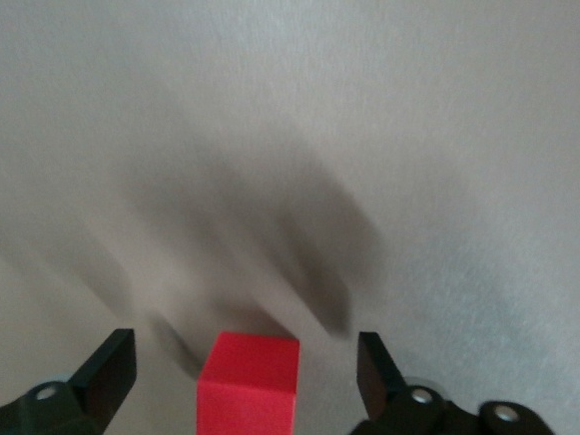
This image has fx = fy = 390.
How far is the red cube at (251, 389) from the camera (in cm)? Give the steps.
Physical size ≈ 3.1 cm
Endpoints: (197, 388), (295, 390)
Apparent size = √((295 - 197)² + (390 - 388)²) = 98 px
Depth = focal length × physical size / apparent size = 390 × 3.1 / 98 = 12.3 cm
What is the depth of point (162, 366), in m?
0.16
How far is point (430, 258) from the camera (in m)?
0.14
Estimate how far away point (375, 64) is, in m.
0.12
